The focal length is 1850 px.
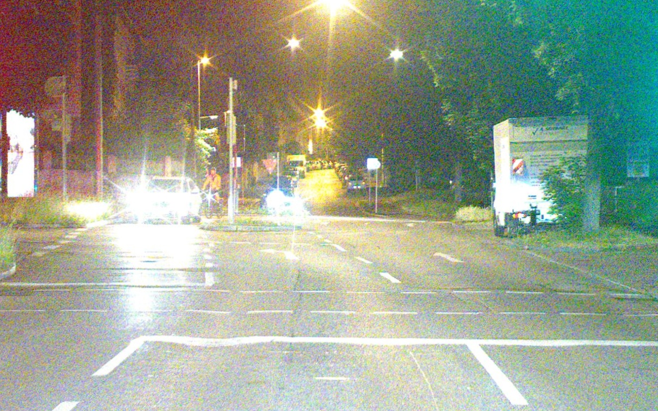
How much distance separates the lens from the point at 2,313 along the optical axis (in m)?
20.5

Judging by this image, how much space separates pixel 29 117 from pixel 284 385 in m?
58.5

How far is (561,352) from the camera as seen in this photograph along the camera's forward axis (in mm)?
16347

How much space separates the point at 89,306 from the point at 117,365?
696cm

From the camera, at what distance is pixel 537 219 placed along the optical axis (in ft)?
151

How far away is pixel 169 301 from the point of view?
22.8 metres

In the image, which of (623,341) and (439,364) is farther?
(623,341)

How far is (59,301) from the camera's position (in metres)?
22.8

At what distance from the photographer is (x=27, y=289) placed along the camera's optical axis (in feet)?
81.7

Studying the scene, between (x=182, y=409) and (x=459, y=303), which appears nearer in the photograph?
(x=182, y=409)

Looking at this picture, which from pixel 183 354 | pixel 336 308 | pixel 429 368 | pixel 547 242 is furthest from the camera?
pixel 547 242

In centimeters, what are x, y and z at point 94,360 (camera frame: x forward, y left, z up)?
(1522, 193, -126)

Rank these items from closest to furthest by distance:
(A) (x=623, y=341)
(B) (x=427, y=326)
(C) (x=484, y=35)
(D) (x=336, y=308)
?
1. (A) (x=623, y=341)
2. (B) (x=427, y=326)
3. (D) (x=336, y=308)
4. (C) (x=484, y=35)

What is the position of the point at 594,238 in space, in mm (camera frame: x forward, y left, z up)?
(40910, -5883, -723)

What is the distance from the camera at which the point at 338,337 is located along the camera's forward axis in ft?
57.4

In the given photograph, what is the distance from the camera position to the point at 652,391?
1338 cm

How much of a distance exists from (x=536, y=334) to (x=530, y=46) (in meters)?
38.0

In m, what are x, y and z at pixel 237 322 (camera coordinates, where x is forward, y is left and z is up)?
(19.37, 0.96, -1.22)

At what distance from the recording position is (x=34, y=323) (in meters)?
18.9

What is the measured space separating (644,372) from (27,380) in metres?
4.82

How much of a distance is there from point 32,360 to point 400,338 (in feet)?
12.9

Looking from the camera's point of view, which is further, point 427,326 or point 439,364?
point 427,326

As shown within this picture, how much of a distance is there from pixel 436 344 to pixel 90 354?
3237 millimetres
